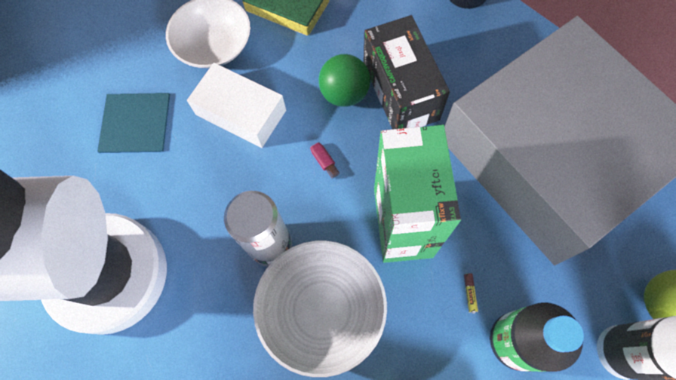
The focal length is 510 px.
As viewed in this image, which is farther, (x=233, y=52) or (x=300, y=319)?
(x=233, y=52)

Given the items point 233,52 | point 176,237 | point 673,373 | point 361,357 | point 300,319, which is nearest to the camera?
point 673,373

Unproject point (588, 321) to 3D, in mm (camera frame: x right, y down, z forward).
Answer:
(286, 150, 577)

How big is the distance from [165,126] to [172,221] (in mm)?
132

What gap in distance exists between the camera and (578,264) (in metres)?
0.598

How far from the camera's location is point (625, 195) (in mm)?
524

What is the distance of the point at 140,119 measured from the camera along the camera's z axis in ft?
2.210

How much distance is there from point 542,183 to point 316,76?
0.329m

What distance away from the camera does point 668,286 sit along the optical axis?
53.5 cm

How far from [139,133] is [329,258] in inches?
12.02

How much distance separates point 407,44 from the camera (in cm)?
61.8

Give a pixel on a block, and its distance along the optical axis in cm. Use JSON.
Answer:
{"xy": [237, 105], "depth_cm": 63.8}

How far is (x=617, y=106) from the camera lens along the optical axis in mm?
558

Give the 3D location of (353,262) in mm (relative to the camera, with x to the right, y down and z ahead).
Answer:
(18, 83, 579)

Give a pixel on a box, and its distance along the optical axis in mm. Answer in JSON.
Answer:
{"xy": [414, 193], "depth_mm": 456}

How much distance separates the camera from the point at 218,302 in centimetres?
59.6

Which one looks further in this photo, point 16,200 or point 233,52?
point 233,52

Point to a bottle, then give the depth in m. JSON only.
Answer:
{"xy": [537, 338], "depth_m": 0.463}

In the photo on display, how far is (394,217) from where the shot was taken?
449 mm

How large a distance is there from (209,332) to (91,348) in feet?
0.447
